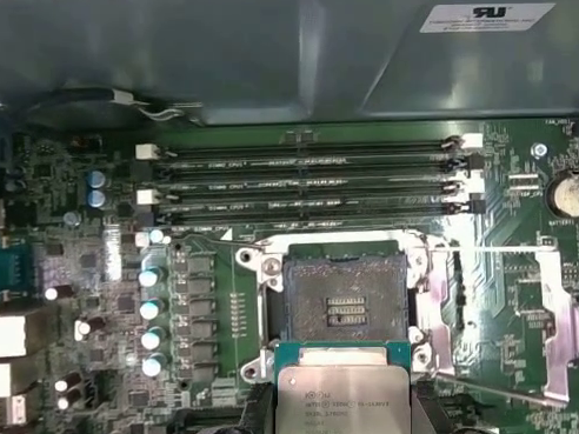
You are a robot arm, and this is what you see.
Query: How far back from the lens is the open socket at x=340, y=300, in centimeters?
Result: Approximately 22.3 centimeters.
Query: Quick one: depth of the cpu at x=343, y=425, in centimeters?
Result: Depth: 14.9 centimeters.
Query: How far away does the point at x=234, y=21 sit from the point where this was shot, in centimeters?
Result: About 12.1 centimeters.
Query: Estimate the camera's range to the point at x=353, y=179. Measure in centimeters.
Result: It's 22.4 centimeters away.
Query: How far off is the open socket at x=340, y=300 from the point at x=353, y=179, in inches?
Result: Just about 2.3 inches.
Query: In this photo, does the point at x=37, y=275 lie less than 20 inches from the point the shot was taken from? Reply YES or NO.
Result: YES
